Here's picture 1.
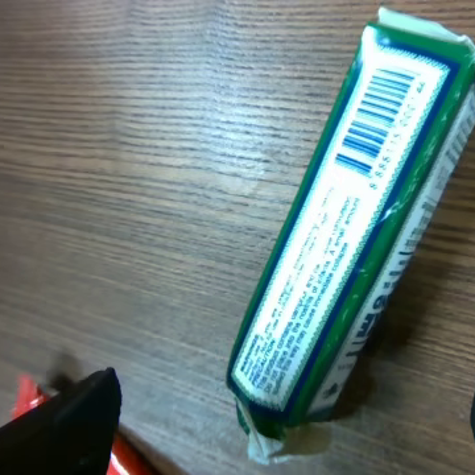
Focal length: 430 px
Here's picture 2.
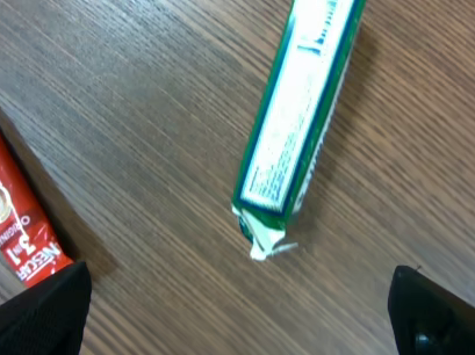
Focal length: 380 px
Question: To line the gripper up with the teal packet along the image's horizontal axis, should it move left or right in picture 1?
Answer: right

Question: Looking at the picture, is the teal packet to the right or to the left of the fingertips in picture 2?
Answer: right

